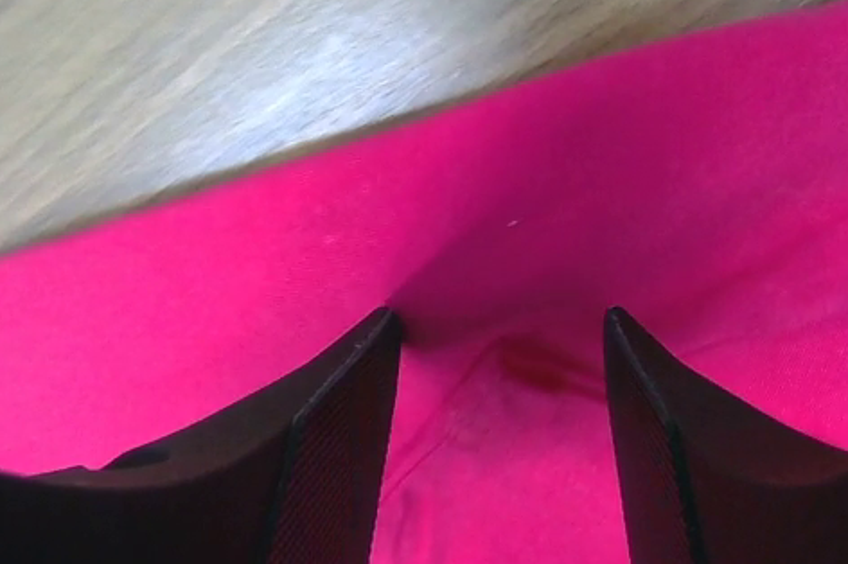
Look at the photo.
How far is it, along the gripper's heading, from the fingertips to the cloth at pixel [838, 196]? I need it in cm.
That'd be 1.6 centimeters.
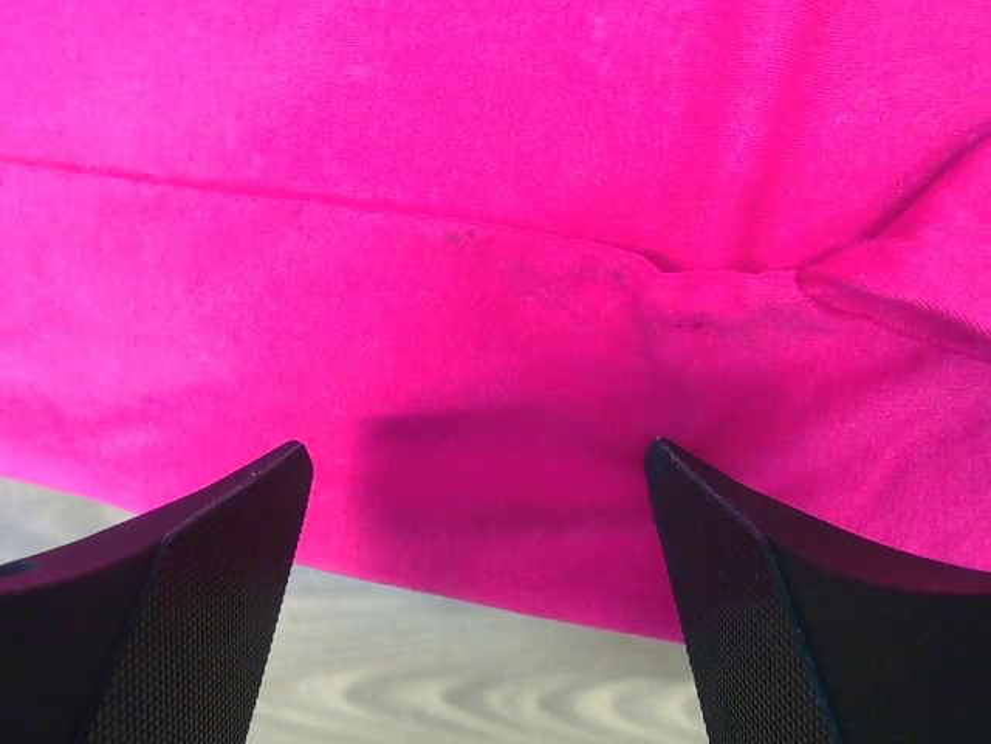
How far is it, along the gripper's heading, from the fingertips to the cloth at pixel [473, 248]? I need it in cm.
That'd be 3.7 centimeters.
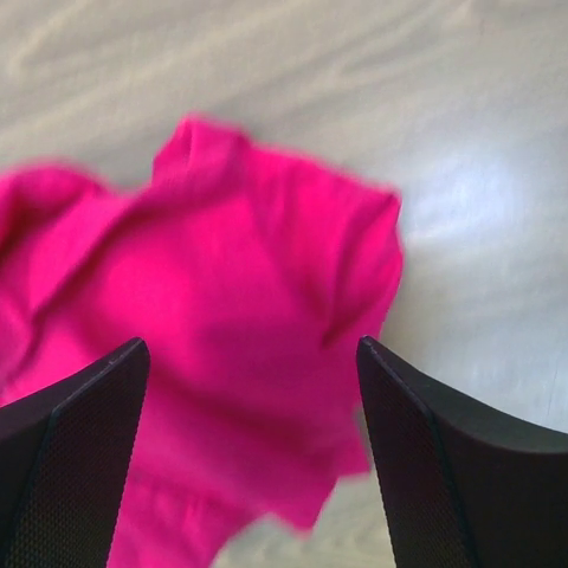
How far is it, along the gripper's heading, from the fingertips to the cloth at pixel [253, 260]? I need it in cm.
That'd be 5.2 centimeters.
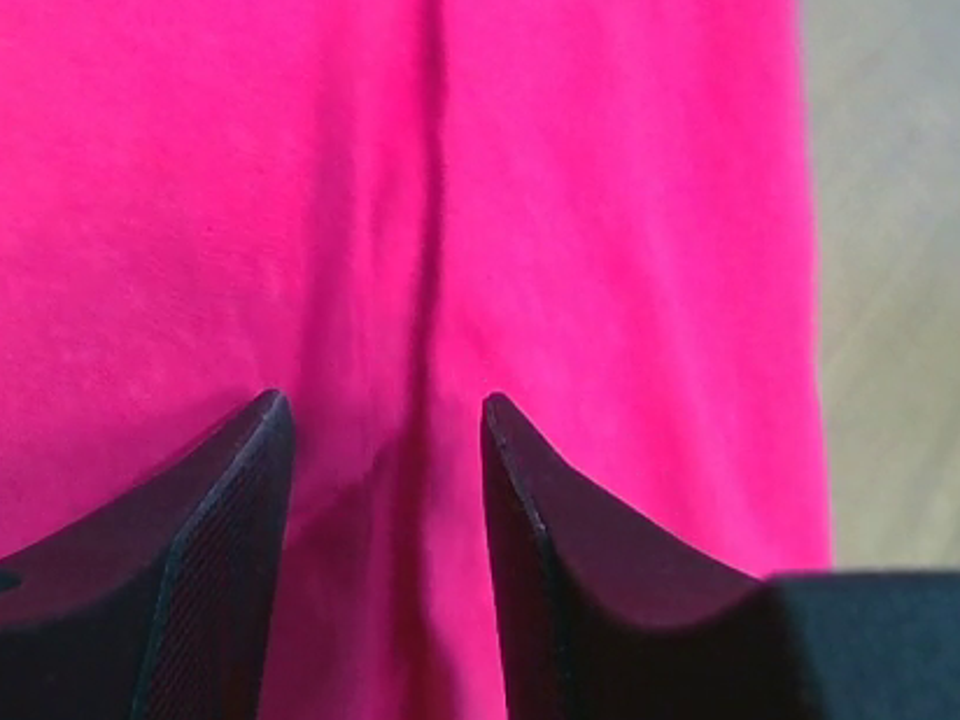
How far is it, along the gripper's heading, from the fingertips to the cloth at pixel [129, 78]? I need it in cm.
That'd be 3.7 centimeters.
